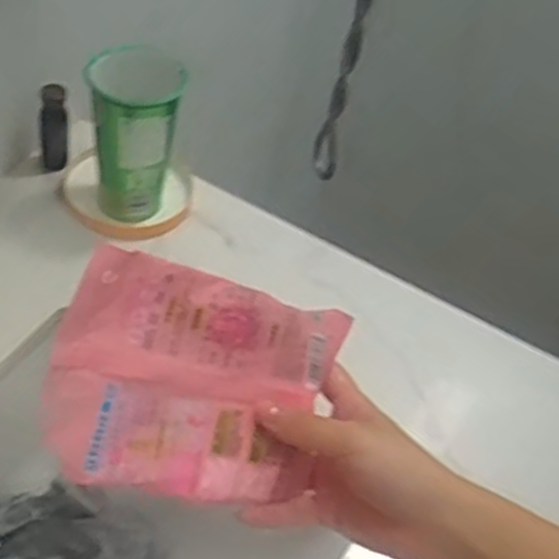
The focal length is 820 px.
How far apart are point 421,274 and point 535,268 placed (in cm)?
22.0

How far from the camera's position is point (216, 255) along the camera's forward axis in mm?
722

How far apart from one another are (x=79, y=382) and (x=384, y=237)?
47.97 inches

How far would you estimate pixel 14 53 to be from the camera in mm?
665

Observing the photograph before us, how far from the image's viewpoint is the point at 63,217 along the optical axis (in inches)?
27.82

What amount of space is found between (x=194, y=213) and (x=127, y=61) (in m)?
0.159

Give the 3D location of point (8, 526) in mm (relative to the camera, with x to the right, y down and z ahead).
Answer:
(-207, 187, 629)

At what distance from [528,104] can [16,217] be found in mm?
1009

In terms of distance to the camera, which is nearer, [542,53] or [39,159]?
[39,159]

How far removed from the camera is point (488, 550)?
422 millimetres

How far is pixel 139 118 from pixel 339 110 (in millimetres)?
761

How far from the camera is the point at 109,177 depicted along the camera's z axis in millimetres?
696

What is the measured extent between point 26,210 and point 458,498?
0.440m

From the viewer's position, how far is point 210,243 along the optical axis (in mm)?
727

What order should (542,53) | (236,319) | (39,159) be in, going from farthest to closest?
(542,53) → (39,159) → (236,319)

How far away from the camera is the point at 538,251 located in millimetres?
1647

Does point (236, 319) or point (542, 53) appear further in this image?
point (542, 53)

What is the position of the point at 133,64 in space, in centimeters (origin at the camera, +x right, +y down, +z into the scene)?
(-11.8, -17.4, 64.3)

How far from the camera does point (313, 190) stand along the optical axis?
146.1 centimetres

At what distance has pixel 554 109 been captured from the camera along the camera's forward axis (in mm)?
1395

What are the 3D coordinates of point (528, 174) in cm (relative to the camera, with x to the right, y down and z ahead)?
(44.9, -19.5, 153.4)

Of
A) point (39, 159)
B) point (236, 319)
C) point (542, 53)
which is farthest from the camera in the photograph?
point (542, 53)

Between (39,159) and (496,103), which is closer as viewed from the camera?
(39,159)
